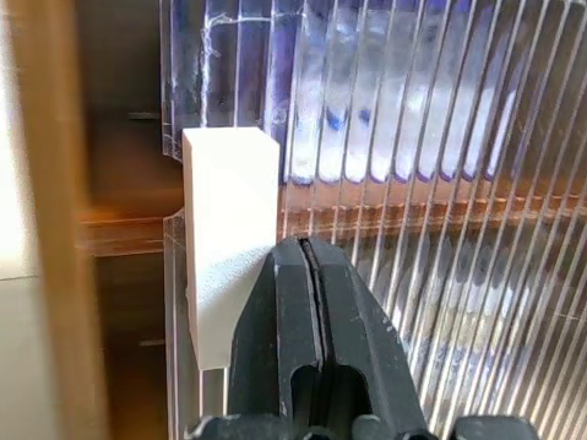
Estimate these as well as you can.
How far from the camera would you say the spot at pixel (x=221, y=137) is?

Roughly 102 mm

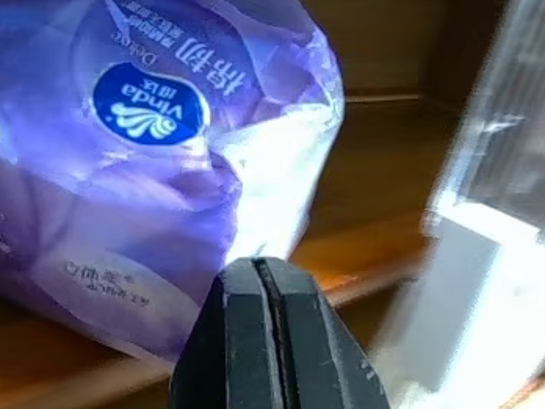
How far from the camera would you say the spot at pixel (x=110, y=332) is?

Roughly 119 mm

